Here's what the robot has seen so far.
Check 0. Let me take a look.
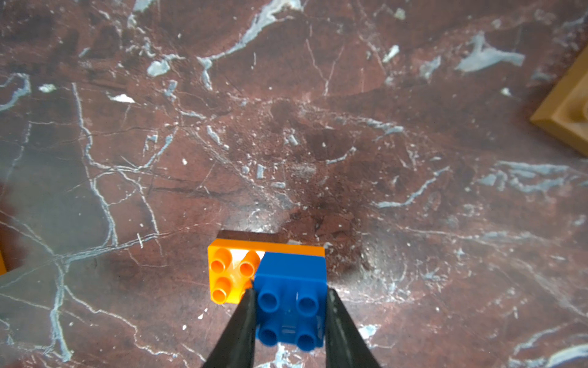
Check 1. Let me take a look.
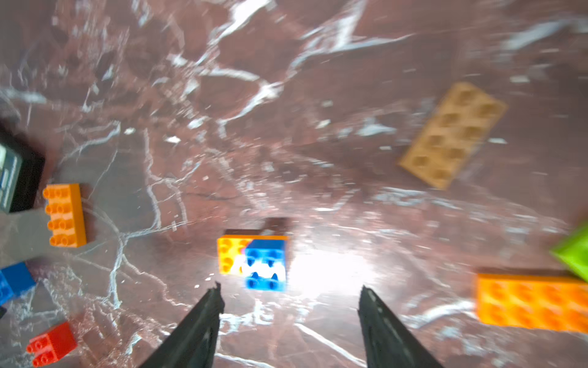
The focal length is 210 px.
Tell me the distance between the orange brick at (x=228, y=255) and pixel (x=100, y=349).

213 mm

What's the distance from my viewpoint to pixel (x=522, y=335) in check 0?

108 mm

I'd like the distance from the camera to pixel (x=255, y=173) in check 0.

113 mm

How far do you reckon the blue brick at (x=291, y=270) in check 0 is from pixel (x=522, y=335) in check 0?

127 mm

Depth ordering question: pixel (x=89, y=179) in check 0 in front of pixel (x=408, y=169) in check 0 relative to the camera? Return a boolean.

False

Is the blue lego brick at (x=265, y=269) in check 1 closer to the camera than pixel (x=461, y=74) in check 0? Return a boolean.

False

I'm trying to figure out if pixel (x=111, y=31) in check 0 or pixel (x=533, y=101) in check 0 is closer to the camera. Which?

Pixel (x=533, y=101) in check 0

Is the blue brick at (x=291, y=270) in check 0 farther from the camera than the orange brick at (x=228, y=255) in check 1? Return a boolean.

False

